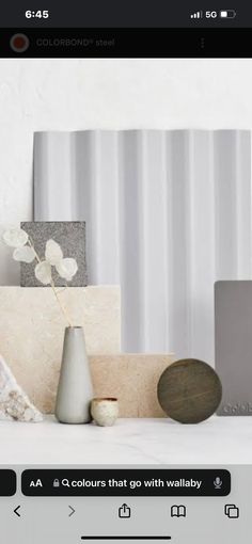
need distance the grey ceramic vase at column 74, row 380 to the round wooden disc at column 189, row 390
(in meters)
Around 0.17 metres.
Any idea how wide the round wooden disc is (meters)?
That'd be about 0.10 metres.
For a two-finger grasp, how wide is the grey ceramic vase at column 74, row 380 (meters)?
That'd be about 0.05 metres.
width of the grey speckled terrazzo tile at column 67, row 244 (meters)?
0.11 metres wide.
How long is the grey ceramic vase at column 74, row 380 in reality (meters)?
close to 0.15 metres
